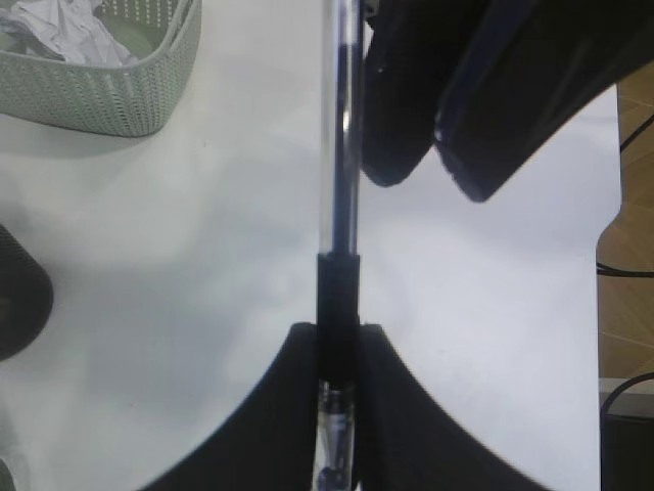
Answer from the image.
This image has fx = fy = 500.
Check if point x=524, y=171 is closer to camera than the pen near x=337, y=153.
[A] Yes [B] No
B
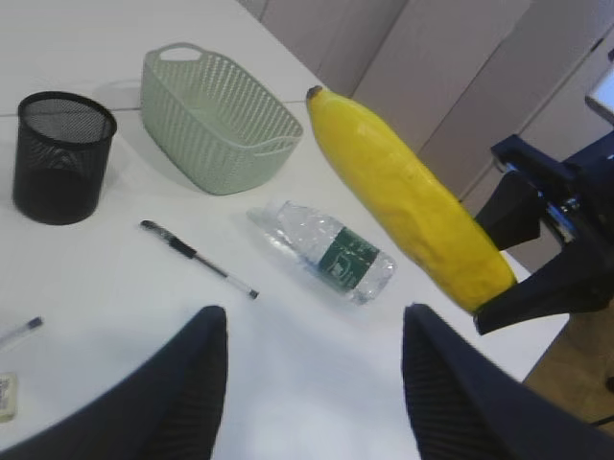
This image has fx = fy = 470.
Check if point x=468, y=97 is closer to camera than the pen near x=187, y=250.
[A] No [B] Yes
A
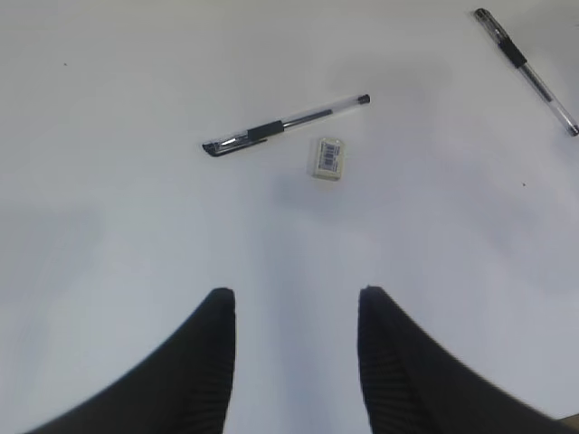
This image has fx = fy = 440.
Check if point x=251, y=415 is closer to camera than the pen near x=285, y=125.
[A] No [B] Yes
B
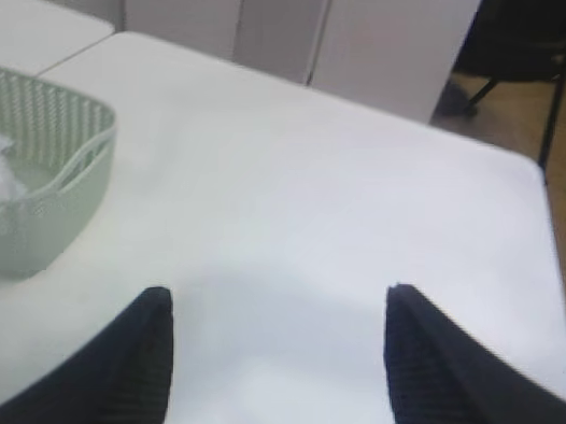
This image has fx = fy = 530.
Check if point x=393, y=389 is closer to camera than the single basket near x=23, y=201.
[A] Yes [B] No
A
